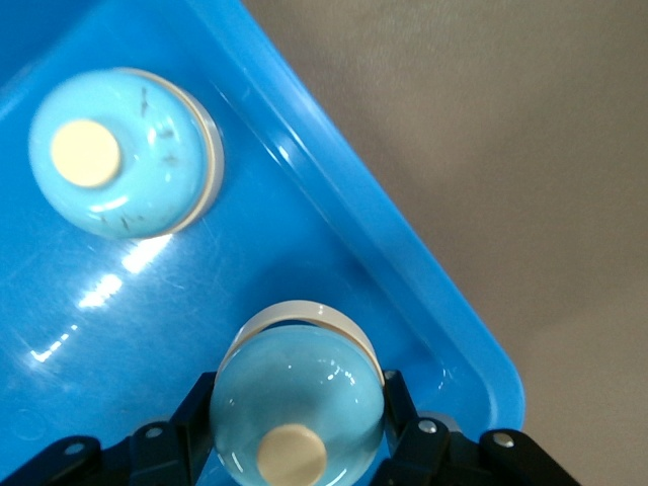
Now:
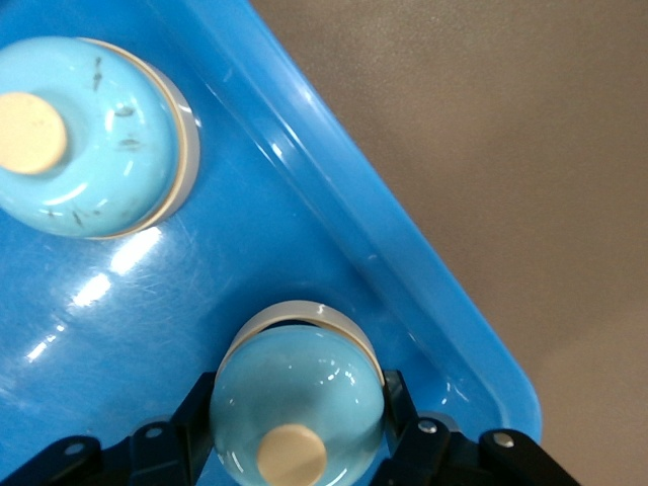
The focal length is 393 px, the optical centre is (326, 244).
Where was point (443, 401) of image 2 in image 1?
[440, 386]
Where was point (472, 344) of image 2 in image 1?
[462, 332]
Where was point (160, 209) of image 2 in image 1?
[191, 214]
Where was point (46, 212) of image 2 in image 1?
[98, 218]
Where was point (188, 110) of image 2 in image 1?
[215, 128]
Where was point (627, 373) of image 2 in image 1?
[607, 362]
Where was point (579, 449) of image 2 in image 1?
[564, 431]
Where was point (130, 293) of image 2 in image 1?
[161, 288]
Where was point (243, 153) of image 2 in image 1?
[262, 165]
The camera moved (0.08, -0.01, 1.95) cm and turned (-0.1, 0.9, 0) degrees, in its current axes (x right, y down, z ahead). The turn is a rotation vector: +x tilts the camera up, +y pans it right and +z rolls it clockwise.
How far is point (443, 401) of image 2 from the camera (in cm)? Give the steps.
In image 1: (440, 386)
Lens distortion: small
Without the rotation = (440, 386) rotated by (0.1, -0.9, 0) degrees = (433, 385)
Parallax in y = 385 - 401 = -16 px
Pixels from centre = 385 - 244 = 141 px
Depth = (focal length * move down - pixels from centre * move ahead) / parallax = (393 * (-0.01) - 141 * 1.95) / (-16) = (-3.93 - 274.95) / (-16) = -278.88 / (-16) = 17.4 cm
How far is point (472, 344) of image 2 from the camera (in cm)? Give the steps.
In image 1: (462, 332)
Lens distortion: small
Without the rotation = (462, 332) rotated by (0.1, -0.9, 0) degrees = (455, 331)
Parallax in x = 455 - 472 = -17 px
Pixels from centre = 455 - 326 = 129 px
Depth = (focal length * move right - pixels from centre * move ahead) / parallax = (393 * 0.08 - 129 * 1.95) / (-17) = (31.44 - 251.55) / (-17) = -220.11 / (-17) = 12.9 cm
